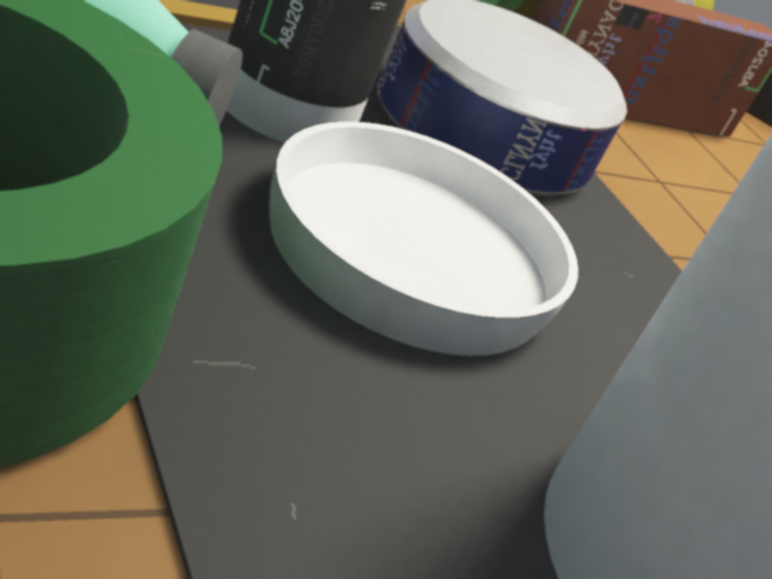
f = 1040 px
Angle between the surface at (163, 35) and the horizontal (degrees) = 30
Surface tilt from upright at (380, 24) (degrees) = 0
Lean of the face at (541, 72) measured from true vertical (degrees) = 90
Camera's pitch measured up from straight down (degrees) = 57
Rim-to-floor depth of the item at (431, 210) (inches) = 0.5
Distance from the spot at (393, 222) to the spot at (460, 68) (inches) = 2.5
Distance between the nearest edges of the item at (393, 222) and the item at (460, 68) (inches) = 0.5
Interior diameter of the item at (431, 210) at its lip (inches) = 3.3
